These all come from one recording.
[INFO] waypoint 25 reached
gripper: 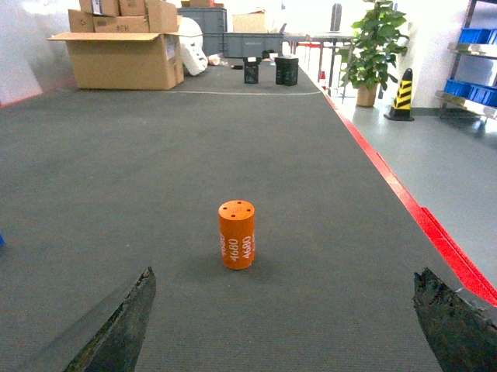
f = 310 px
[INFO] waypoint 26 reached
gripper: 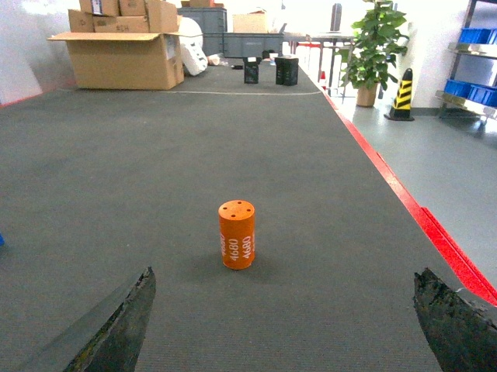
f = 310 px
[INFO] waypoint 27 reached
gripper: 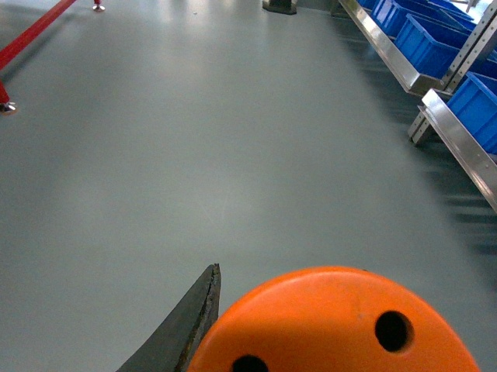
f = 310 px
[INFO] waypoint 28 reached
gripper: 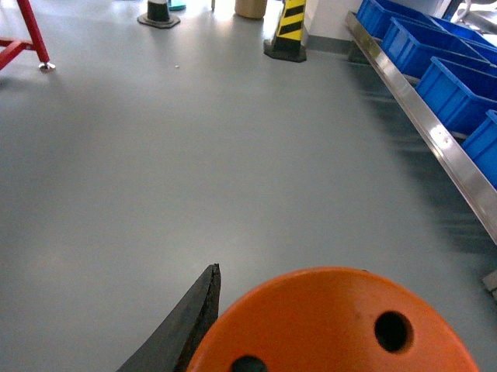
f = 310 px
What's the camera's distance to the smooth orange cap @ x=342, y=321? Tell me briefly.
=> Estimated at 7.2 centimeters.
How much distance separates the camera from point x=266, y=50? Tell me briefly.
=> Maybe 239.8 centimeters.
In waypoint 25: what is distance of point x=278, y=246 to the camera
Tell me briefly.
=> Depth: 44.1 centimeters.
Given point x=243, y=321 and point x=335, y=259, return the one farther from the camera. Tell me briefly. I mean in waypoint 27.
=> Point x=335, y=259 is farther.
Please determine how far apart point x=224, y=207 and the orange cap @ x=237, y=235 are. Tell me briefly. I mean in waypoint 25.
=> About 3.9 centimeters, straight-line.
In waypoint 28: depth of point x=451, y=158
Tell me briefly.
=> The camera is 125.0 centimeters from point x=451, y=158.
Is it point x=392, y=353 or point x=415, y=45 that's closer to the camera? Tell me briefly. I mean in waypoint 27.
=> Looks like point x=392, y=353.
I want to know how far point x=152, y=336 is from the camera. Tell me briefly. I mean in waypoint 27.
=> Its depth is about 7.1 centimeters.
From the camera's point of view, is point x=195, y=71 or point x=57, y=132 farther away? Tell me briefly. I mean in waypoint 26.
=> Point x=195, y=71 is more distant.
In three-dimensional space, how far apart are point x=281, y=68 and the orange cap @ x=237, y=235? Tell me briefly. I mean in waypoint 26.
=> Approximately 139.6 centimeters.
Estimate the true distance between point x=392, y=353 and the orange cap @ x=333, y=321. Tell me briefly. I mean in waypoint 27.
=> 1.3 centimeters or so.
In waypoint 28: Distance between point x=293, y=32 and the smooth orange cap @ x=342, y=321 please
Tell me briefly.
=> Close to 256.8 centimeters.
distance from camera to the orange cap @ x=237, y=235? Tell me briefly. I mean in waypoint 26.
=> 37.5 centimeters, roughly.
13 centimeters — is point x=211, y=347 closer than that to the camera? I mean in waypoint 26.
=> no
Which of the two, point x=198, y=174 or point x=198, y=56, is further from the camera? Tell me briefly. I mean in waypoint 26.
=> Point x=198, y=56 is deeper.
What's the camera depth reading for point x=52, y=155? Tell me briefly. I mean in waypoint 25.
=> About 74.9 centimeters from the camera.
